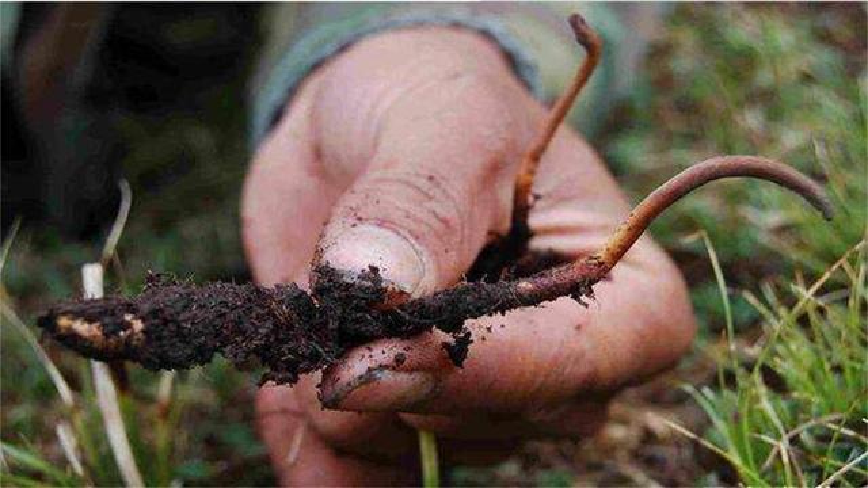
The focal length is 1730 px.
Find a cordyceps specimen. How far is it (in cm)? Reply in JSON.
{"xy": [365, 297], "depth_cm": 25.2}
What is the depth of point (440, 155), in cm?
30.0
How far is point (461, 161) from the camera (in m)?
0.302
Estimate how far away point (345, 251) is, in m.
0.257
